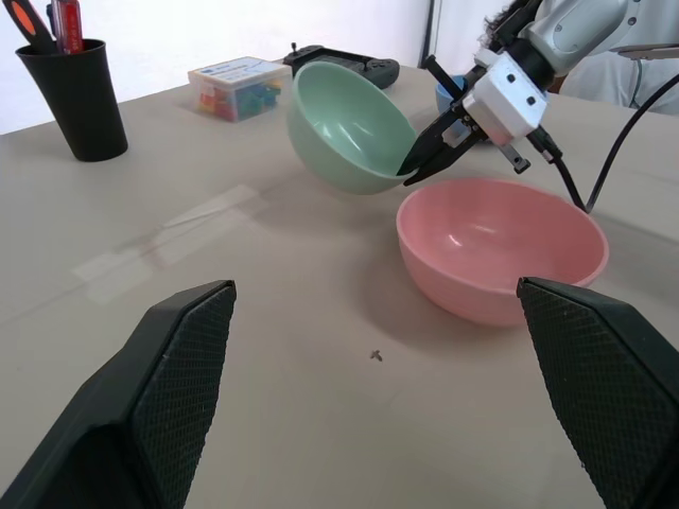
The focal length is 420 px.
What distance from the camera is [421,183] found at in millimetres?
424

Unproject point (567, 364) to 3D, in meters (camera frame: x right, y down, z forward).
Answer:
(0.045, 0.021, 0.082)

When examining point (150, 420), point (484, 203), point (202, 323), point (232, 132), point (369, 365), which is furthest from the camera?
point (232, 132)

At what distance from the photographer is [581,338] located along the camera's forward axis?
2.98 inches

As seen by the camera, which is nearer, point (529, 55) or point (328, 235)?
point (529, 55)

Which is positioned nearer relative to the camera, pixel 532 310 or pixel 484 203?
pixel 532 310

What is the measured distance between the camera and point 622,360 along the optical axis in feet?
0.216

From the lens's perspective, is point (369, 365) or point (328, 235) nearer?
point (369, 365)

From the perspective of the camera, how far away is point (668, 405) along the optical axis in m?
0.057

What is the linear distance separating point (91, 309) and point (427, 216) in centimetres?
25.8

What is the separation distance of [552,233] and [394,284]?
0.395ft

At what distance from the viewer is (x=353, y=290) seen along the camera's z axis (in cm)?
30.8

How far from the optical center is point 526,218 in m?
0.319

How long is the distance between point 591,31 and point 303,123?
21.1 centimetres

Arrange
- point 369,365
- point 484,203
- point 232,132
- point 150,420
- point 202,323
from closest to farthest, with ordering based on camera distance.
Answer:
1. point 150,420
2. point 202,323
3. point 369,365
4. point 484,203
5. point 232,132

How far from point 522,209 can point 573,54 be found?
0.113m

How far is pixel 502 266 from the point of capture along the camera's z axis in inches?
12.63

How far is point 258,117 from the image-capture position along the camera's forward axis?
60.4 centimetres

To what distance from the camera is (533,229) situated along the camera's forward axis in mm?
317

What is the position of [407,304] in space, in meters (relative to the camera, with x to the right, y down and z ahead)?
(0.049, 0.034, 0.294)

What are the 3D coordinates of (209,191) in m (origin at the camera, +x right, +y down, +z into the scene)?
(-0.134, -0.067, 0.436)

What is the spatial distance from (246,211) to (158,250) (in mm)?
88

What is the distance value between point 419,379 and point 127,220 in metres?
0.310
